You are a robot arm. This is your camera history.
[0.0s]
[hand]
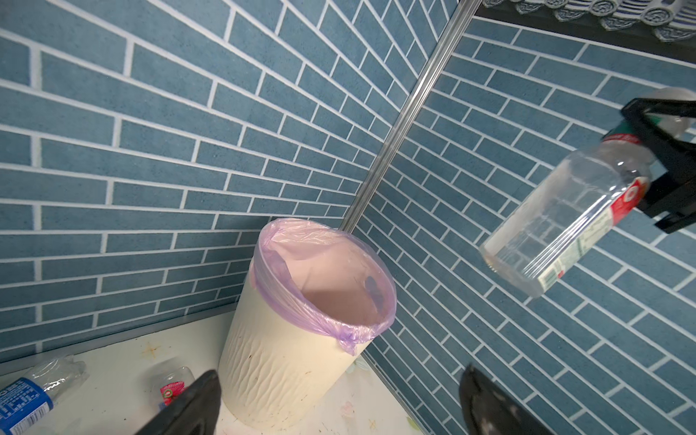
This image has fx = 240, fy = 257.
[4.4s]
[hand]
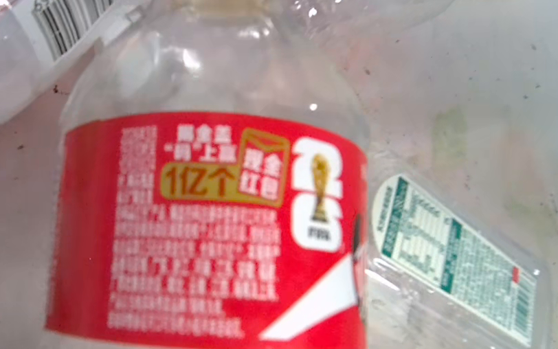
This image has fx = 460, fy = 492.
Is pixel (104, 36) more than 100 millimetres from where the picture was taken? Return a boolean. True
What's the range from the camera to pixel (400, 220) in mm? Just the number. 177
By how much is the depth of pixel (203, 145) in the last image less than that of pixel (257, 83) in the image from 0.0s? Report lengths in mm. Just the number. 315
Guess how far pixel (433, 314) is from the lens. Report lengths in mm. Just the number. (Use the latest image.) 178
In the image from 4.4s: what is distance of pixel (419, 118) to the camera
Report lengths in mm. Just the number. 294
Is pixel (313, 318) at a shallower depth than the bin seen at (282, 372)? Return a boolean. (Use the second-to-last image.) True
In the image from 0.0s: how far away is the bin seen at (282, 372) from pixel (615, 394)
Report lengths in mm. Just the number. 629
